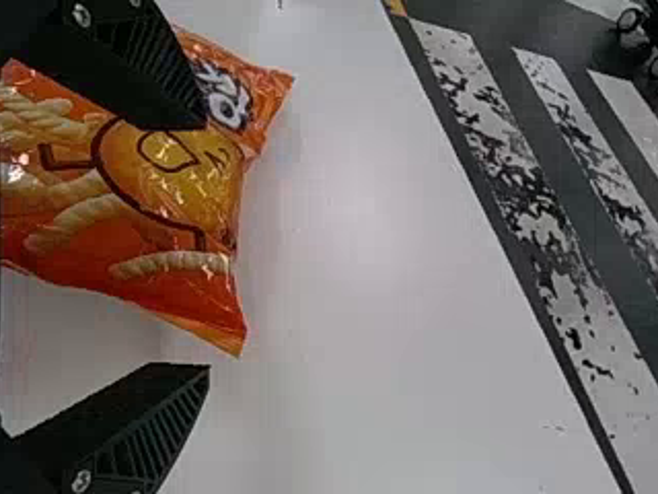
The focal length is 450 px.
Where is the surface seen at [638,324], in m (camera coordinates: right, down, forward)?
(1.233, 0.309, 1.659)

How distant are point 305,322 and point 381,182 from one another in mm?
150

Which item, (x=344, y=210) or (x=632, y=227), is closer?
(x=344, y=210)

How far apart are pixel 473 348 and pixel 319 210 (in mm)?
156

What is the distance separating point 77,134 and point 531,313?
0.345 meters

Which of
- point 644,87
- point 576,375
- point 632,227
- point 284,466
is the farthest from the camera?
point 644,87

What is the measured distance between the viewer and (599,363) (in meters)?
1.466

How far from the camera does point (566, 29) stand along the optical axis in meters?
2.977

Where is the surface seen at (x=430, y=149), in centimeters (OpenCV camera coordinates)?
(10.0, -9.6, 43.1)

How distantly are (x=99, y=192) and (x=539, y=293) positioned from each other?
1.582 m

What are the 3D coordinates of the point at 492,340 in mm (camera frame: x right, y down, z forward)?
(128, 73, 339)

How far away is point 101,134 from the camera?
0.208 meters

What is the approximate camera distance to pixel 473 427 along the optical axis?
29.5 cm

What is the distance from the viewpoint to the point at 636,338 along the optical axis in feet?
5.274

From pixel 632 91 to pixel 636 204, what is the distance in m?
1.319

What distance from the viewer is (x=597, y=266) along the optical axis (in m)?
1.737

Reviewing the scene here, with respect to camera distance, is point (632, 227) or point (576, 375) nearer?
point (576, 375)

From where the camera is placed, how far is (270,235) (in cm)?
31.0

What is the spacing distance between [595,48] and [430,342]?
11.946 feet

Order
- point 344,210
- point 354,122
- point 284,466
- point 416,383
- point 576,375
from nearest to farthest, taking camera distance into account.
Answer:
point 284,466 → point 416,383 → point 344,210 → point 354,122 → point 576,375

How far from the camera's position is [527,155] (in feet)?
6.343

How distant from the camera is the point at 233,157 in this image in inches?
9.99

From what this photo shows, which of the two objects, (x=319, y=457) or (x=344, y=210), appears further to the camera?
(x=344, y=210)
